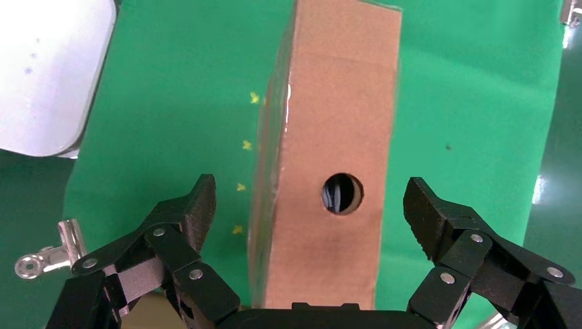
the surface at column 219, row 75 → the surface at column 44, row 96 length: 222 mm
the surface at column 191, row 90 distance from the surface at column 453, row 137: 356 mm
depth of the surface at column 44, row 96: 374 mm
the surface at column 521, row 179 depth from viewpoint: 412 mm
measured distance the surface at column 515, row 123 to the surface at column 119, row 32: 545 mm
the surface at column 191, row 90 camera range: 379 mm
